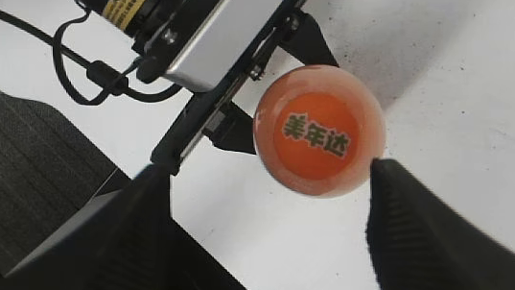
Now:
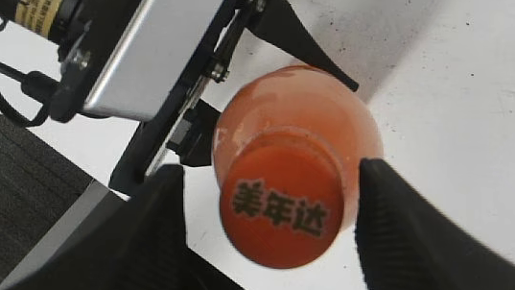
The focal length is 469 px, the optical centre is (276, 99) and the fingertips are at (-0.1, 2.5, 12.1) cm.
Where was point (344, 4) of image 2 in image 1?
[358, 40]
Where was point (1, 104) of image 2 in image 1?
[67, 85]
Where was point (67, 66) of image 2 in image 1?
[154, 43]
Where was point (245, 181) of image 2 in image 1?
[294, 114]
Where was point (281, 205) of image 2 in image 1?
[317, 133]
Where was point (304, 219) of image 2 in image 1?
[332, 143]
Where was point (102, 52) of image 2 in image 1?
[185, 33]
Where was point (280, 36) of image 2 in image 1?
[307, 53]
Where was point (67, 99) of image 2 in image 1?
[153, 65]
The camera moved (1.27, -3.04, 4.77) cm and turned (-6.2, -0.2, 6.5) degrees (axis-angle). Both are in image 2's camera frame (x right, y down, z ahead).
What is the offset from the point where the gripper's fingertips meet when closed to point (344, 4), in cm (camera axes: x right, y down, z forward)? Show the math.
Same point in image 1: (358, 40)
Lens distortion: small
With the camera's turn undone = (358, 40) rotated by (6.2, 0.2, -6.5) degrees = (351, -22)
Shift in y = -22 - 4 = -26 px
Pixels from centre = -22 - 99 = -121 px
Depth = (focal length · move down - pixels from centre · move ahead) / shift = (469 · (-3.04) - (-121) · 4.77) / (-26) = (-1425.76 - (-577.17)) / (-26) = -848.59 / (-26) = 32.6 cm
Right of the camera = (x - centre x) · depth / focal length = (344 - 276) · 32.6 / 469 = 4.7 cm
Down from the camera = (y - centre y) · depth / focal length = (4 - 99) · 32.6 / 469 = -6.6 cm
Offset = (right, down, depth) - fingertips = (4.7, -6.6, 32.6) - (-0.1, 2.5, 12.1) = (4.8, -9.1, 20.5) cm
Is that point where the fingertips would close? no
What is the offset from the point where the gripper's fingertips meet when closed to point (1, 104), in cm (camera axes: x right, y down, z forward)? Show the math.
Same point in image 1: (67, 85)
Lens distortion: small
With the camera's turn undone = (67, 85) rotated by (6.2, 0.2, -6.5) degrees = (65, 58)
Shift in x = 65 - 1 = 64 px
Pixels from centre = 65 - 276 = -211 px
Depth = (focal length · move right - pixels from centre · move ahead) / shift = (469 · 1.27 - (-211) · 4.77) / 64 = (595.63 - (-1006.47)) / 64 = 1602.1 / 64 = 25.0 cm
Right of the camera ≈ -14.5 cm
Down from the camera ≈ 0.3 cm
Offset = (right, down, depth) - fingertips = (-14.5, 0.3, 25.0) - (-0.1, 2.5, 12.1) = (-14.4, -2.2, 12.9) cm
Is that point where the fingertips would close? no
